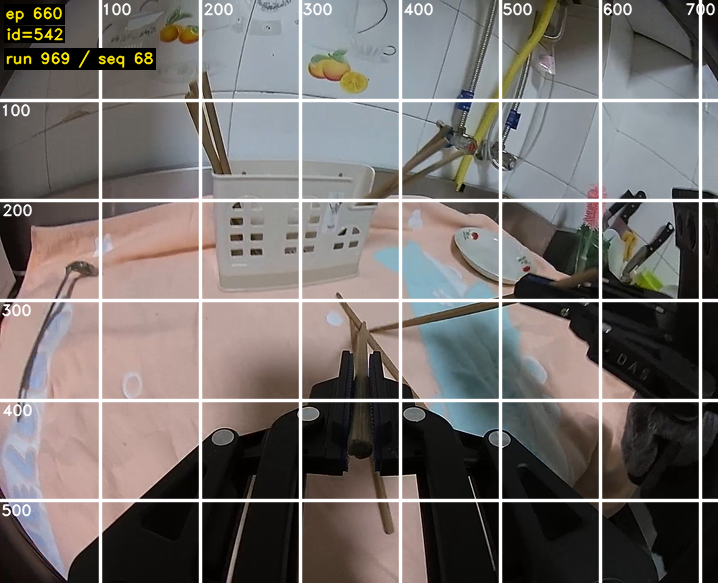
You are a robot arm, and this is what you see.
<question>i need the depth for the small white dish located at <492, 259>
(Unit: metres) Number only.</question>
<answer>0.518</answer>
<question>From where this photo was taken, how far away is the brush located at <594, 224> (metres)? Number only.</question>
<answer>0.426</answer>
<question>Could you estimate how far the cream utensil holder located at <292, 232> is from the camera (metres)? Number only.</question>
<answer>0.290</answer>
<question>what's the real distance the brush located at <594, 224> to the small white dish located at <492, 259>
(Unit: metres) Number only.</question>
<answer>0.266</answer>
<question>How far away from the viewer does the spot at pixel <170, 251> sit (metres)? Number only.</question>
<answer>0.318</answer>
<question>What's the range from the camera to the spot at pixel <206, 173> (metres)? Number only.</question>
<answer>0.313</answer>
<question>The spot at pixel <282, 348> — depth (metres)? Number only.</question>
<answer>0.263</answer>
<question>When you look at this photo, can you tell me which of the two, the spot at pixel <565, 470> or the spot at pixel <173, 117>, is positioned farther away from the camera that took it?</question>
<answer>spot at pixel <173, 117></answer>
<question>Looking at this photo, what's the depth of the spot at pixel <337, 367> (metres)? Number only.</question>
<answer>0.262</answer>
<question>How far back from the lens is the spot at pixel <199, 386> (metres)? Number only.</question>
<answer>0.203</answer>
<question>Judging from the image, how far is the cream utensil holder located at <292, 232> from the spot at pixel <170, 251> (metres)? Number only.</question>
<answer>0.195</answer>
